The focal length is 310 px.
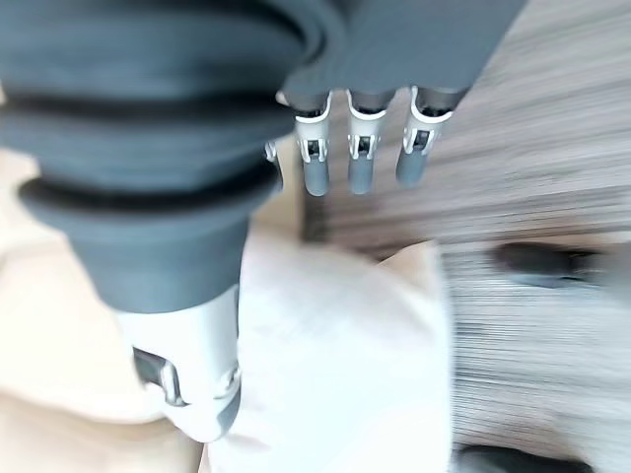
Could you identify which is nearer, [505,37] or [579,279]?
[579,279]

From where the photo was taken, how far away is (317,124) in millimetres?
142

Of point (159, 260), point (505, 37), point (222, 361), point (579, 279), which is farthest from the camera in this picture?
point (505, 37)

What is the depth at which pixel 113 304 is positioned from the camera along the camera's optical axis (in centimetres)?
7.1

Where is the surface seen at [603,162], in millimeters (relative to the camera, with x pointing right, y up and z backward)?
(468, 138, -477)

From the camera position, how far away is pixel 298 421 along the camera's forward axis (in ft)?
1.06

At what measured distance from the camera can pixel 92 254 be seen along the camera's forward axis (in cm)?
6.0

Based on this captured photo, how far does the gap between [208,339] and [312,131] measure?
0.334 ft

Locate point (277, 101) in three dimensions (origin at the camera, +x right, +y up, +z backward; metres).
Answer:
(-0.004, 0.029, -0.059)

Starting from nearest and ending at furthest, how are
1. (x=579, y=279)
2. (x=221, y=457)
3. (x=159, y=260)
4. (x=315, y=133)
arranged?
(x=159, y=260) → (x=315, y=133) → (x=221, y=457) → (x=579, y=279)

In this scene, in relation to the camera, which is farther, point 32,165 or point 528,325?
point 528,325

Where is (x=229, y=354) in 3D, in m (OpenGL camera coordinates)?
(-0.021, -0.031, -0.093)

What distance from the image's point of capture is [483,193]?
53.5cm

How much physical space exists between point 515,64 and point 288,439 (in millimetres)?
677

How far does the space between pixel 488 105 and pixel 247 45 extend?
64.3cm

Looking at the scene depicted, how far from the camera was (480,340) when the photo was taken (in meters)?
0.51

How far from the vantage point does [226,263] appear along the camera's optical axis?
0.07 m

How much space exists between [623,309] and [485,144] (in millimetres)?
324

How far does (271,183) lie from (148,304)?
1.53 inches

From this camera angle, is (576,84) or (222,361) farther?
(576,84)

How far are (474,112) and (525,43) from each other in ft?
0.45

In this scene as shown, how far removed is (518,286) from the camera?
0.50 m

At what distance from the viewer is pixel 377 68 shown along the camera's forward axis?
2.64 inches
